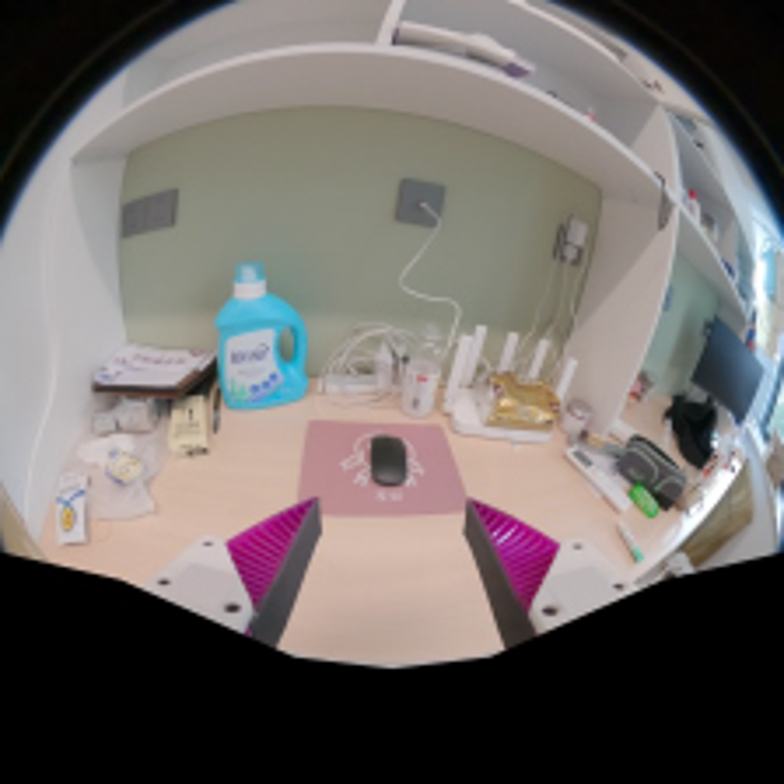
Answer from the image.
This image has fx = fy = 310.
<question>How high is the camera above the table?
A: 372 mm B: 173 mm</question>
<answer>A</answer>
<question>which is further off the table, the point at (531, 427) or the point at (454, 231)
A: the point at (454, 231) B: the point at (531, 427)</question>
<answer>A</answer>
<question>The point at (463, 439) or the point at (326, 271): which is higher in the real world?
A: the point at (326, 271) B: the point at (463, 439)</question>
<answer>A</answer>
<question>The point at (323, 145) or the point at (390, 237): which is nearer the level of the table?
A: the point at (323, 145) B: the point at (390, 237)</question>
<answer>B</answer>
